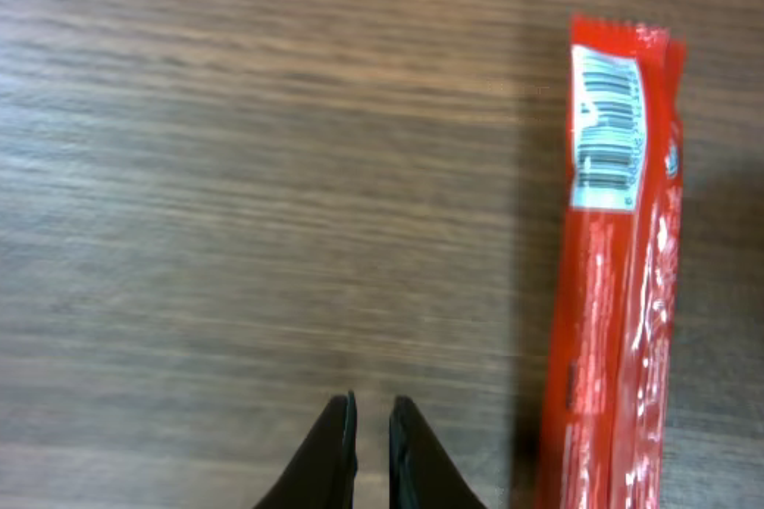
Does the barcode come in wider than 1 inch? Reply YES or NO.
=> NO
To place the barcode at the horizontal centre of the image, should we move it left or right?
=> Left
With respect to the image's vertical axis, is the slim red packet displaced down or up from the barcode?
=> Down
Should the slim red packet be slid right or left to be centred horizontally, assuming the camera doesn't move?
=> Left
